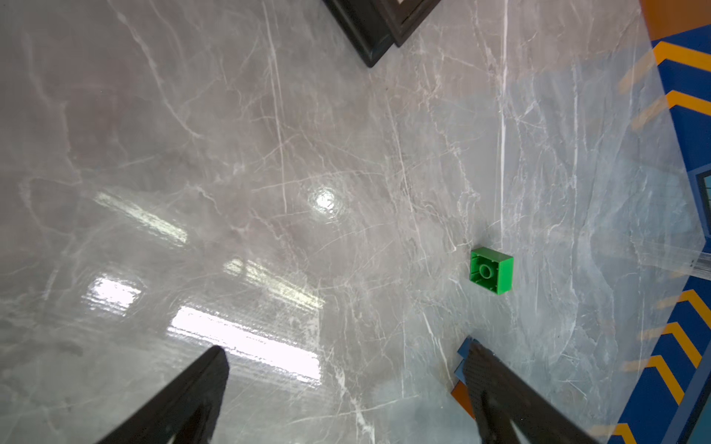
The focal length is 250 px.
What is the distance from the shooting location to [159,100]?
136 mm

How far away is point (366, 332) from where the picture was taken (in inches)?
8.66

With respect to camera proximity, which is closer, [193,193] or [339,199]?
[193,193]

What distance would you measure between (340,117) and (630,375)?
771 millimetres

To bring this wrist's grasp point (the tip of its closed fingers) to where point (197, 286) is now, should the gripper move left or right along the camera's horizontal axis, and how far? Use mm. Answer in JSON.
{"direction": "left", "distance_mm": 96}

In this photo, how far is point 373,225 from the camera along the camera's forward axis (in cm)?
20.4

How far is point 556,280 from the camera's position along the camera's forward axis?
1.083ft

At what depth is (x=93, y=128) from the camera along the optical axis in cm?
12.8

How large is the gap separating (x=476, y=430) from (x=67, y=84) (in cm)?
48.0

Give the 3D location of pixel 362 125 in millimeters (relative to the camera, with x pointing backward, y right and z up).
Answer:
(-185, 11, 64)

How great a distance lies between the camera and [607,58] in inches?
11.36

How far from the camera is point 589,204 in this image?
0.329 meters

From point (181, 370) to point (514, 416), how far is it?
18.8 centimetres

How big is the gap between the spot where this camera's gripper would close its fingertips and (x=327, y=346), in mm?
123

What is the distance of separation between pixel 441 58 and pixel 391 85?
52 millimetres

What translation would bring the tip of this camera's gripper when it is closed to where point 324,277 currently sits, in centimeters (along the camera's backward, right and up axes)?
(-9.9, -1.8, 0.7)

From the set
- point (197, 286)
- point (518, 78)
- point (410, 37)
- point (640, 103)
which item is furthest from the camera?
point (640, 103)

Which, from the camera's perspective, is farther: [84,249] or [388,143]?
[388,143]

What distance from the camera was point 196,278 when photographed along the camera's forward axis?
0.159m

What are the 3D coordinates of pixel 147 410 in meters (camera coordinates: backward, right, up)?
(-0.064, -0.051, -0.047)

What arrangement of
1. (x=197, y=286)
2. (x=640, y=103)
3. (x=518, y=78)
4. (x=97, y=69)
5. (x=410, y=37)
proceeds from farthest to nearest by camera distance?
(x=640, y=103) → (x=518, y=78) → (x=410, y=37) → (x=197, y=286) → (x=97, y=69)

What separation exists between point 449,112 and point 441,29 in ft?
0.193

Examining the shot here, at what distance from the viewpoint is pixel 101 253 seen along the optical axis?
0.452ft

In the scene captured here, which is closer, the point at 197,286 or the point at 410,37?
the point at 197,286

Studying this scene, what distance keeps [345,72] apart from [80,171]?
0.528ft

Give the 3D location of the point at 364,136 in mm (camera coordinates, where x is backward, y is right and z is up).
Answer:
(-186, 13, 58)

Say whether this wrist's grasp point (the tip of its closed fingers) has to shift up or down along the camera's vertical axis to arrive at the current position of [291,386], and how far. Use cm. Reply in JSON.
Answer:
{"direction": "down", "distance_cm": 7.6}
